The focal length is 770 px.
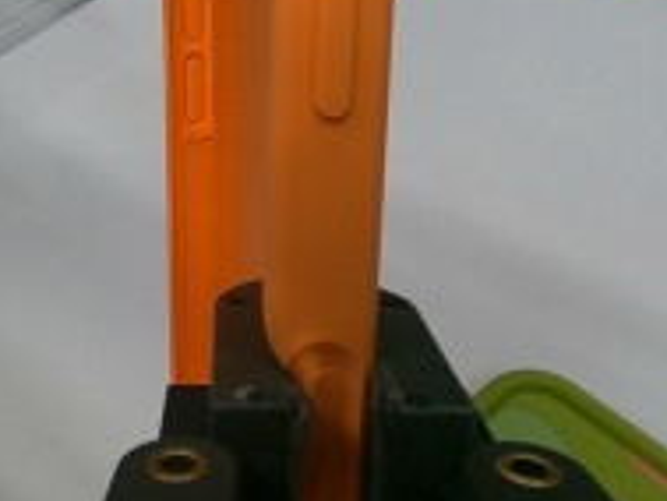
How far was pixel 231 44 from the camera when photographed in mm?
111

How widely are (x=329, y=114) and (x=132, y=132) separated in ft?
0.745

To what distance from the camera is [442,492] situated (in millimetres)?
75

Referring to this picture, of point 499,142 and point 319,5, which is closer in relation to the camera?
point 319,5

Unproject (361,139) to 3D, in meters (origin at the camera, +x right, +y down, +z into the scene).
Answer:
(0.002, -0.010, 0.073)

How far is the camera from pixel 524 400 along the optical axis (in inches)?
7.73

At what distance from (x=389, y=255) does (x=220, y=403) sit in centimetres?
17.4

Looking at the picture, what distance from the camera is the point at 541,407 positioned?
19.5 cm

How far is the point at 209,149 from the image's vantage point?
12.0 cm

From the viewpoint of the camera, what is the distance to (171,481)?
65mm

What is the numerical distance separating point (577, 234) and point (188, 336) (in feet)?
0.515

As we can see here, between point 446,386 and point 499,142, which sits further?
point 499,142

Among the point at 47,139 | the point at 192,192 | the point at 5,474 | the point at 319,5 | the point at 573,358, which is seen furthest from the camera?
the point at 47,139

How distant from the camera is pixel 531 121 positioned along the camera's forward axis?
0.294m

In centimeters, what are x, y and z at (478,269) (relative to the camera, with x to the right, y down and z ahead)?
(4.3, 0.6, 24.1)

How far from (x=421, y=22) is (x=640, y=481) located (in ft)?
0.724

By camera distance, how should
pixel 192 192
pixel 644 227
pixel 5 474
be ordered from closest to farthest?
1. pixel 192 192
2. pixel 5 474
3. pixel 644 227

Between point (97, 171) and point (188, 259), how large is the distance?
0.153 metres

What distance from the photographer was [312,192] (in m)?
0.075

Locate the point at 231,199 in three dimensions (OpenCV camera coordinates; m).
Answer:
(-0.017, -0.008, 0.122)

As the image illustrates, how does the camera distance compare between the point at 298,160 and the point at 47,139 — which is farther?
the point at 47,139

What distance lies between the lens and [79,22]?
13.30 inches

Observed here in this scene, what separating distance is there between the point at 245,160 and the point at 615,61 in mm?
247
